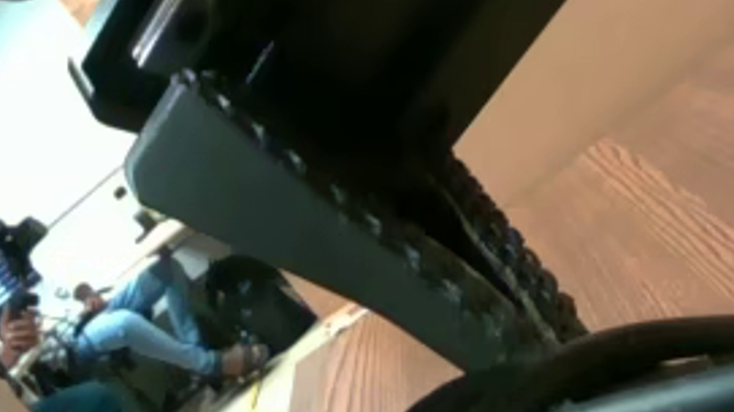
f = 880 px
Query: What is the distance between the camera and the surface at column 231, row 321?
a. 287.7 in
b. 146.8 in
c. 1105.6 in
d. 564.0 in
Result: b
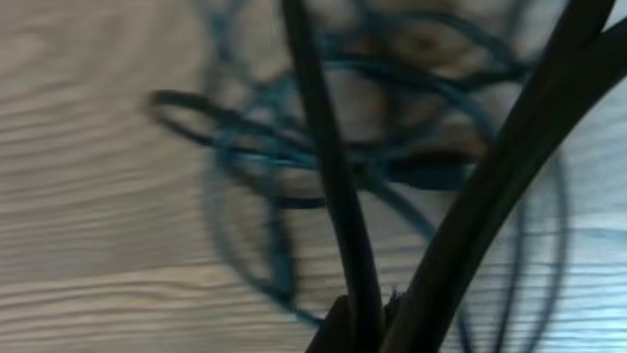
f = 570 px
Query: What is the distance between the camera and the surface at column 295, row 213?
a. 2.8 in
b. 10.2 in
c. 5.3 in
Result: b
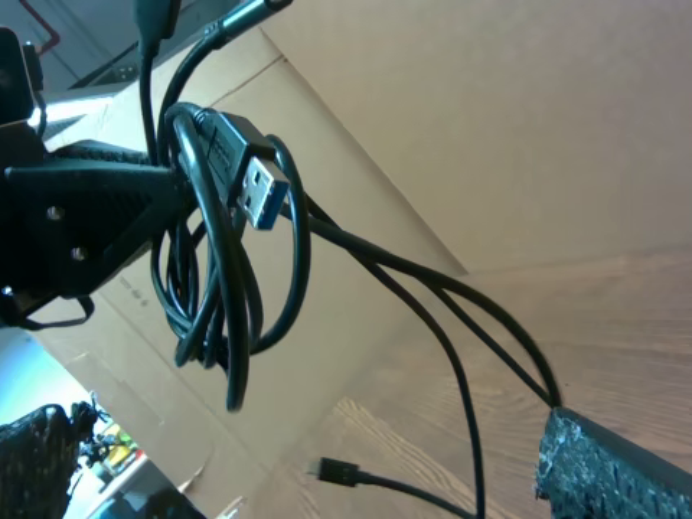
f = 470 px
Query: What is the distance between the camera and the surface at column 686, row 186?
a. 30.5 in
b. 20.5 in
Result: b
